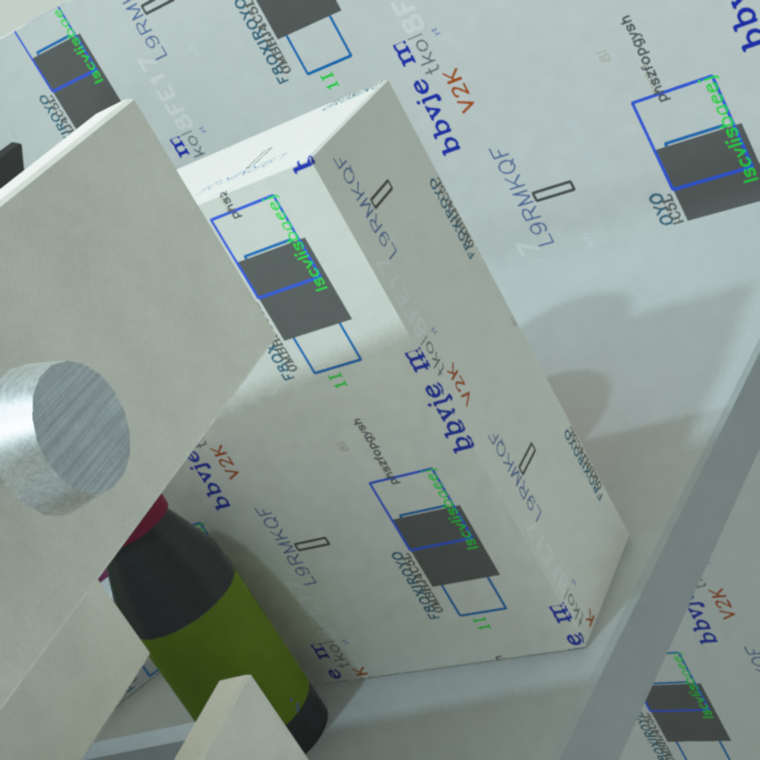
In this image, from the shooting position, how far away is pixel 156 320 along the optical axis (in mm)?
318

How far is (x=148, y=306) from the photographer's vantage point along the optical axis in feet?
1.04

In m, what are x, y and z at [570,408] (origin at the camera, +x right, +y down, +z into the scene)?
(0.089, 0.013, 0.664)

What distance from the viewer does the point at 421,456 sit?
47.6 centimetres

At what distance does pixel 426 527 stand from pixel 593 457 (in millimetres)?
142

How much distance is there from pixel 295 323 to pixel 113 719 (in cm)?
24.9

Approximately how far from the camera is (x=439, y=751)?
1.600 ft

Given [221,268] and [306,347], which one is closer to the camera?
[221,268]

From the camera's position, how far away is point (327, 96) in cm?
91.8

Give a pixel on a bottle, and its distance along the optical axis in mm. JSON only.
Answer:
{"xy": [206, 622], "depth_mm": 502}

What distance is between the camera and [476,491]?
47.6 centimetres

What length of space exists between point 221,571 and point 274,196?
146 millimetres

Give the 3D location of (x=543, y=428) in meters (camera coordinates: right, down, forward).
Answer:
(0.059, 0.017, 0.508)

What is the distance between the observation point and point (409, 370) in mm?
458

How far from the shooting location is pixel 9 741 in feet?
1.25

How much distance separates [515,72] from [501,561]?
43.3 cm

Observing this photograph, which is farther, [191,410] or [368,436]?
[368,436]

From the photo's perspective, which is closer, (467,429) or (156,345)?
(156,345)
